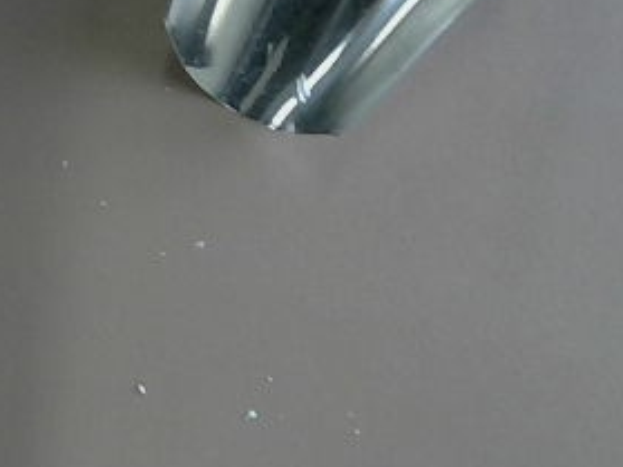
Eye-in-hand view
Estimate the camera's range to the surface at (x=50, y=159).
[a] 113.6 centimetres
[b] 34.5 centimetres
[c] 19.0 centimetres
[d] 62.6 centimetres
b
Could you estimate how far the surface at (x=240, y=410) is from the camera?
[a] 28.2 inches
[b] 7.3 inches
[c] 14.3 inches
c
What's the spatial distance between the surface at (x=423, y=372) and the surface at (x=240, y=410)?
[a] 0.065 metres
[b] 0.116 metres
a
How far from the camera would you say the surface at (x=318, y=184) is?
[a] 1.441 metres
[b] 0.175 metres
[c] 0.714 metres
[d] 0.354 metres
d
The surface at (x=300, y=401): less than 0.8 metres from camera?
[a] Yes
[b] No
a
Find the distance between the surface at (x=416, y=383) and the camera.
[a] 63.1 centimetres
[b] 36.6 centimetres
b
